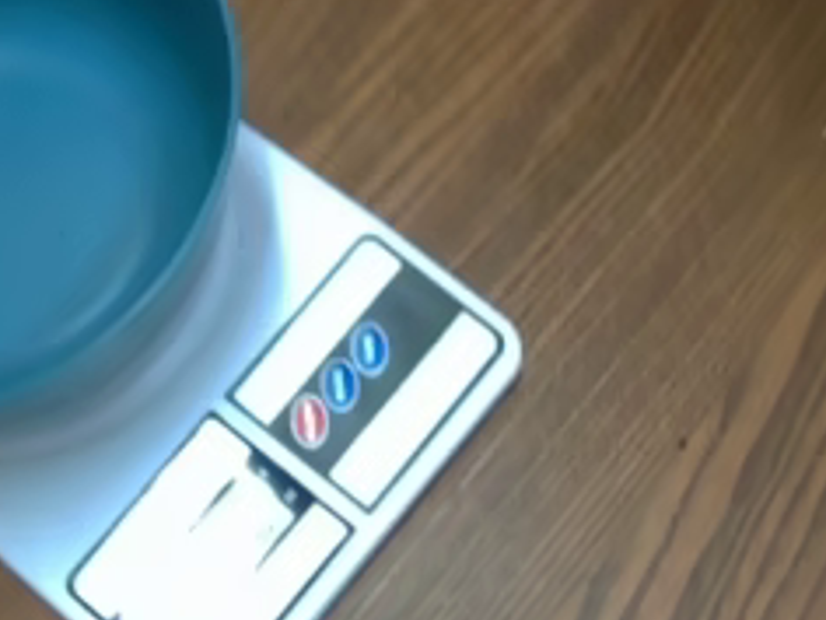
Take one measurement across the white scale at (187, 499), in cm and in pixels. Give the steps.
Physical size ~ 15.1 cm
Opposite edges: (40, 591), (365, 211)
Apparent size = sqrt((365 - 40)**2 + (591 - 211)**2) = 500 px
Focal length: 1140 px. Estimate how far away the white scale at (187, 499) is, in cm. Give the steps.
Distance = focal length * physical size / apparent size = 1140 * 15.1 / 500 = 34.4 cm
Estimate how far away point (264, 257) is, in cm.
35.1
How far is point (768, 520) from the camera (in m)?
0.34
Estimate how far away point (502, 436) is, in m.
0.35
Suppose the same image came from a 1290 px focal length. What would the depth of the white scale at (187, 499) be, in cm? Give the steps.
Distance = focal length * physical size / apparent size = 1290 * 15.1 / 500 = 39.0 cm
